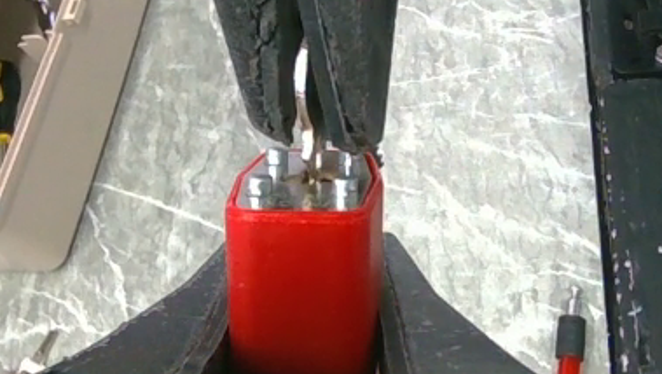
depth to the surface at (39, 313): 59.4 centimetres.
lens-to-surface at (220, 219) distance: 58.2 centimetres.
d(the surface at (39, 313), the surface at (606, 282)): 42.0 centimetres.
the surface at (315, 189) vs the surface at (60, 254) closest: The surface at (315, 189).
